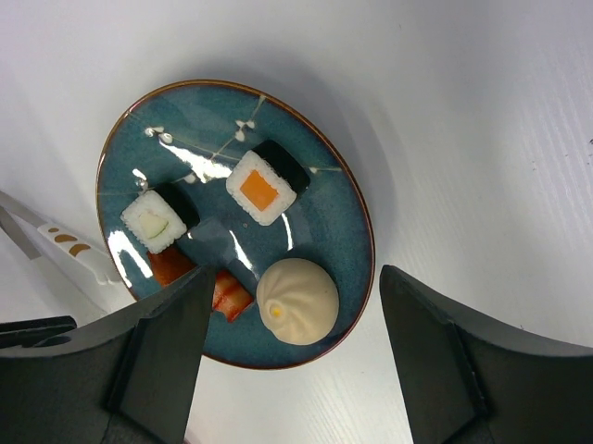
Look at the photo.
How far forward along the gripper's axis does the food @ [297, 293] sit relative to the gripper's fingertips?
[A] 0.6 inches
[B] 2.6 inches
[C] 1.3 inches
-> C
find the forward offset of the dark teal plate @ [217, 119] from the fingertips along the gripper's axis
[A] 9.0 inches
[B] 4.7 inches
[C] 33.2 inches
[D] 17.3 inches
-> B
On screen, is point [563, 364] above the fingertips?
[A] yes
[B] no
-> B
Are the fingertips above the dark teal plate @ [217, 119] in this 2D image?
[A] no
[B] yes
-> A
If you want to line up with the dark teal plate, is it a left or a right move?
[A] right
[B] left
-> B
